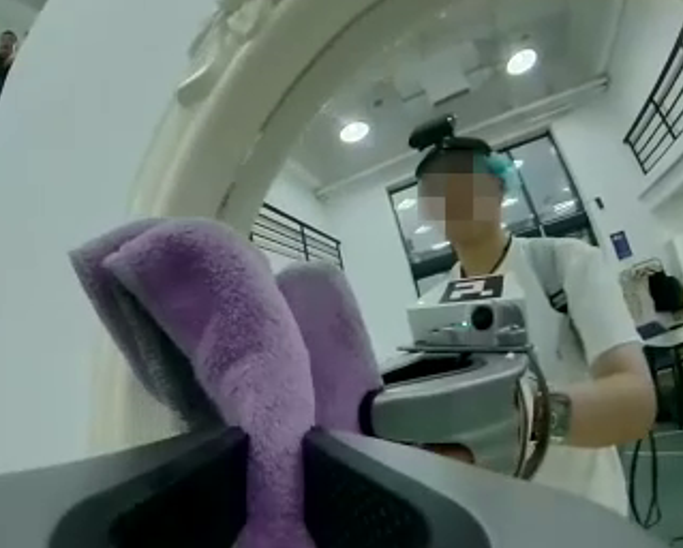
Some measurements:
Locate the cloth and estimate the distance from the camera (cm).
[219, 360], 10 cm
